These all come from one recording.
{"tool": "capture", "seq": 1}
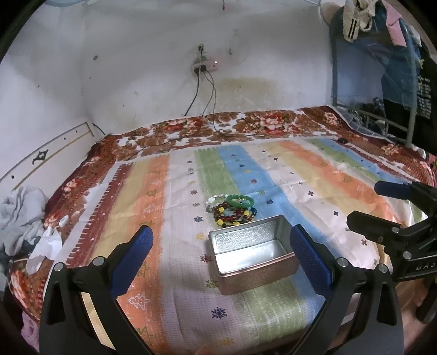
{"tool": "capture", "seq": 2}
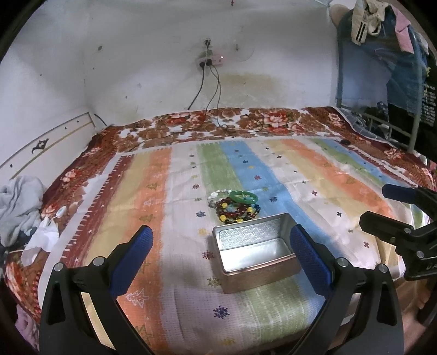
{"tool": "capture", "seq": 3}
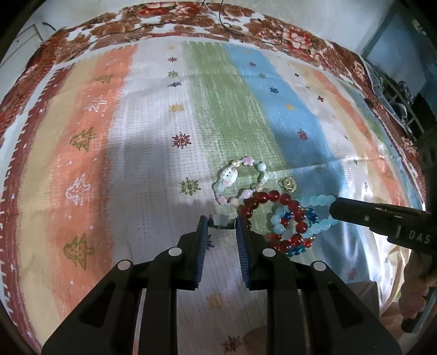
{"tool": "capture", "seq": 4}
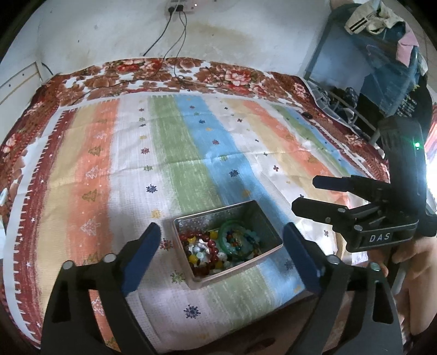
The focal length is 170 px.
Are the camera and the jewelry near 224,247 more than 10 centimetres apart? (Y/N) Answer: Y
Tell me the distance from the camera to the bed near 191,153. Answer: Around 41.0 centimetres.
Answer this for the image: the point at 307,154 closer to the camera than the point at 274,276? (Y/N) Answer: N
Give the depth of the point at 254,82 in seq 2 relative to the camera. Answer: Around 106.1 centimetres.
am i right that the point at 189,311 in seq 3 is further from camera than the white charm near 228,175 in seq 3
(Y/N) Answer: N
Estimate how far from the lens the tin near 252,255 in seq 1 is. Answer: The depth is 29.6 centimetres.
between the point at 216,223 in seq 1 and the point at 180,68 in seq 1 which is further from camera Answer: The point at 180,68 in seq 1 is further.
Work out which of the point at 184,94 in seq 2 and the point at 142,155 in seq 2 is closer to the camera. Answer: Pretty sure it's the point at 142,155 in seq 2.
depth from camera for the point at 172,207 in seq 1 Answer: Its depth is about 43.9 centimetres.
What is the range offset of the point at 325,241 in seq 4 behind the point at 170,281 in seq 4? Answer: 11.1 centimetres behind.
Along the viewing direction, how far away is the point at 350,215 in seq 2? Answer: Its depth is about 33.7 centimetres.
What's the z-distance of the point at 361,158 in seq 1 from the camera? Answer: The depth is 62.8 centimetres.
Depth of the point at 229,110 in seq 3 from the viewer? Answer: The depth is 23.1 centimetres.
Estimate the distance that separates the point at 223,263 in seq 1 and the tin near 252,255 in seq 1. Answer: That's roughly 5.8 centimetres.
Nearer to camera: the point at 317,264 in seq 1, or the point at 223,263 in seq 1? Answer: The closer one is the point at 317,264 in seq 1.
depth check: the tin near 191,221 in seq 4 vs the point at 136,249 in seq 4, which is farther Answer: The tin near 191,221 in seq 4.
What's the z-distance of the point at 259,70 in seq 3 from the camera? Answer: Around 31.8 centimetres.
